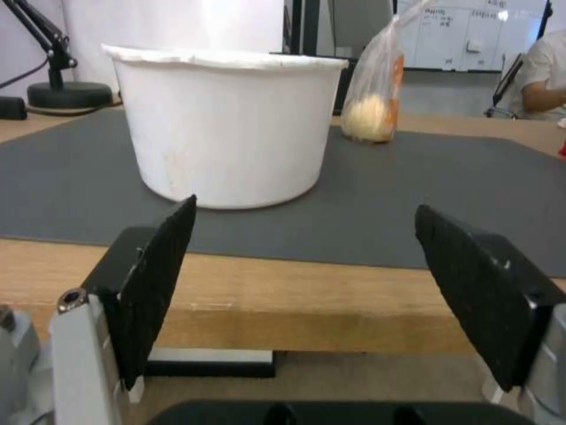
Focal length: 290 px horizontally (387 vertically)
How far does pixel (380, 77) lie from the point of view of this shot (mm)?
428 mm

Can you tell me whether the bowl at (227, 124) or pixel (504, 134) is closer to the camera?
The bowl at (227, 124)

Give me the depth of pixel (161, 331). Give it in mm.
162 mm

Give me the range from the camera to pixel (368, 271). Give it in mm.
188 mm

